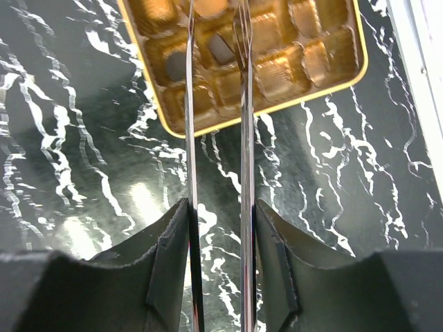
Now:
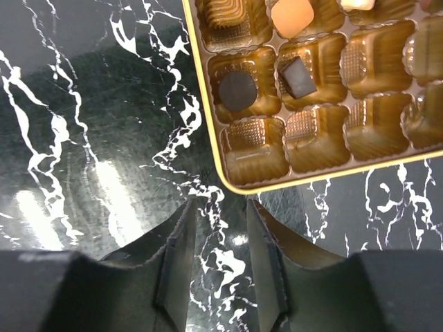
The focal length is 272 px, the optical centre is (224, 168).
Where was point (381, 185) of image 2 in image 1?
[321, 134]
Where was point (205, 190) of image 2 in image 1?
[171, 152]
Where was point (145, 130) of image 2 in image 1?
[121, 109]
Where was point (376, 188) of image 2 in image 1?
[318, 137]
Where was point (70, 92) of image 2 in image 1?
[64, 86]
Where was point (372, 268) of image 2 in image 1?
on the gripper
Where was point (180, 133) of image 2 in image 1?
[145, 108]
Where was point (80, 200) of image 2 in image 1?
[81, 170]
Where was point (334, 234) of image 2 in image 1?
[289, 182]
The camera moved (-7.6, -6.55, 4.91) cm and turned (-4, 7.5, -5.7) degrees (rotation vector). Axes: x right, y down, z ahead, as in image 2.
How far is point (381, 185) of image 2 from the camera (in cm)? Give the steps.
Match in image 1: (321, 134)
Lens distortion: small
Without the rotation = (321, 134) rotated by (4, -7.5, 5.7) degrees = (287, 124)
Parallax in x = 287 - 381 = -94 px
Pixels from centre = 287 - 224 = 63 px
Depth = (focal length * move right - pixels from centre * move ahead) / parallax = (272 * (-7.6) - 63 * 4.91) / (-94) = (-2067.2 - 309.33) / (-94) = -2376.53 / (-94) = 25.3 cm
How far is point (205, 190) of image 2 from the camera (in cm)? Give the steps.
Match in image 1: (171, 152)
Lens distortion: small
Without the rotation = (171, 152) rotated by (4, -7.5, 5.7) degrees = (135, 125)
Parallax in x = 135 - 205 = -70 px
Pixels from centre = 135 - 224 = -89 px
Depth = (focal length * move right - pixels from centre * move ahead) / parallax = (272 * (-7.6) - (-89) * 4.91) / (-70) = (-2067.2 - (-436.99)) / (-70) = -1630.21 / (-70) = 23.3 cm
